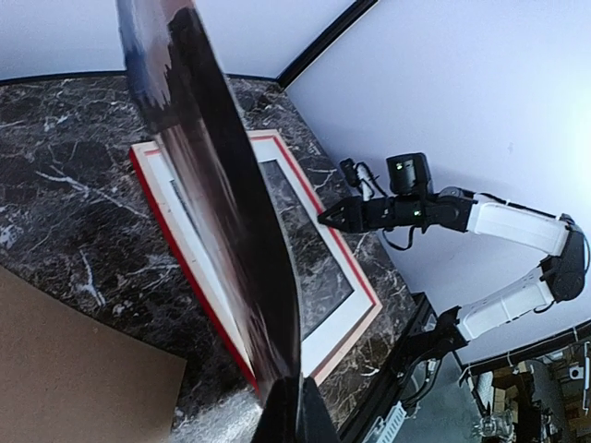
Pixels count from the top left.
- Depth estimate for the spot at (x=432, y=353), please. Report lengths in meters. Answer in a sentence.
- From the viewpoint of this photo, the spot at (x=432, y=353) is 0.563 meters away.
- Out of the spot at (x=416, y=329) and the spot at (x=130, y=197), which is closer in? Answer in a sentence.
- Between the spot at (x=416, y=329) and the spot at (x=130, y=197), the lens is nearest to the spot at (x=130, y=197).
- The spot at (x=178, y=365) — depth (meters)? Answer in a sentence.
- The z-distance from the camera to the spot at (x=178, y=365) is 0.331 meters.
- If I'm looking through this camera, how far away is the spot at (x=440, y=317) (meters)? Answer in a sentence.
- From the viewpoint of this photo, the spot at (x=440, y=317) is 0.585 meters away.
